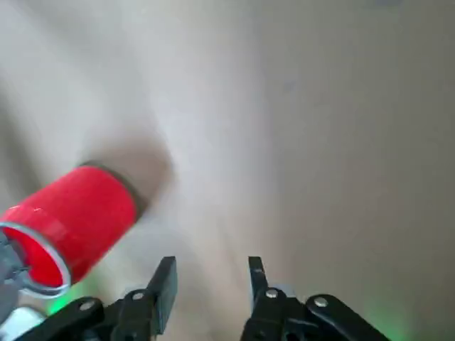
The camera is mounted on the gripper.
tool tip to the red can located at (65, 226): 39.8 centimeters
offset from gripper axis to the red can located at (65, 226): left 26.2 centimeters and down 7.1 centimeters
